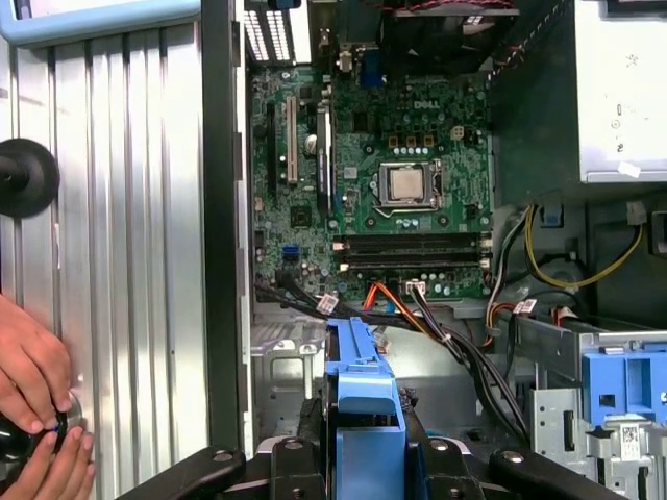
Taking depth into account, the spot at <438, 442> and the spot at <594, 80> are 11 inches apart.
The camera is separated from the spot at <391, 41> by 13 inches.
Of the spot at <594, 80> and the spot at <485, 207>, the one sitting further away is the spot at <485, 207>.
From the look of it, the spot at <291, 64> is 16 inches from the camera.
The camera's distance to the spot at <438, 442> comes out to 4 inches.
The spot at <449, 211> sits 17 inches from the camera.
